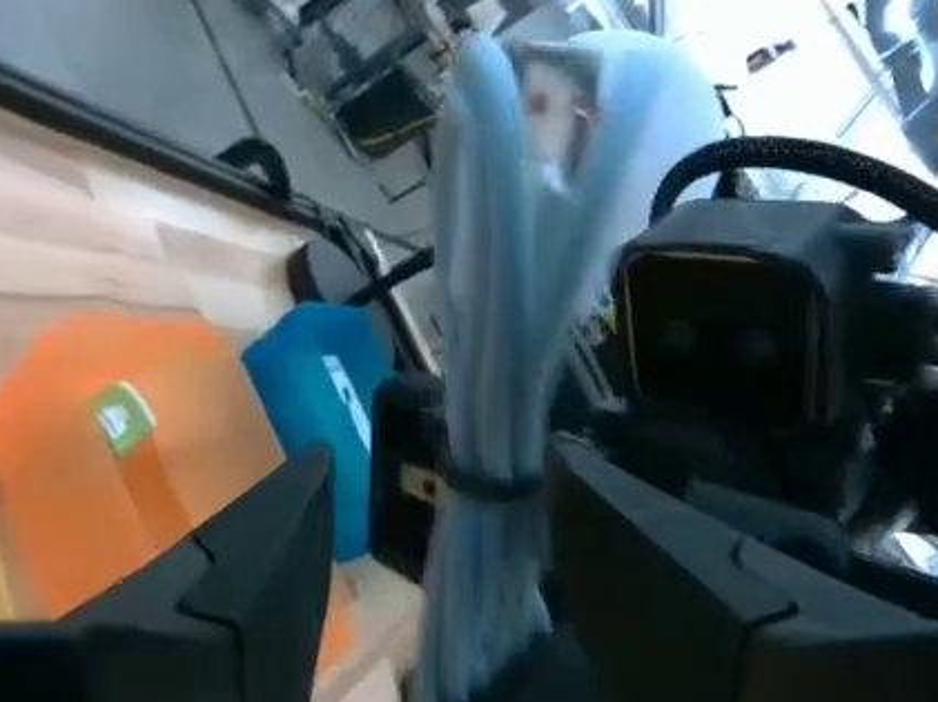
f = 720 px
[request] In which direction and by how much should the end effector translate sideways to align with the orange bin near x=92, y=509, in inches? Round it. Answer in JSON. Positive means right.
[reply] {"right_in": -5}
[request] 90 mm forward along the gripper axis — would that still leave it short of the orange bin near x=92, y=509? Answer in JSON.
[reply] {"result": true}
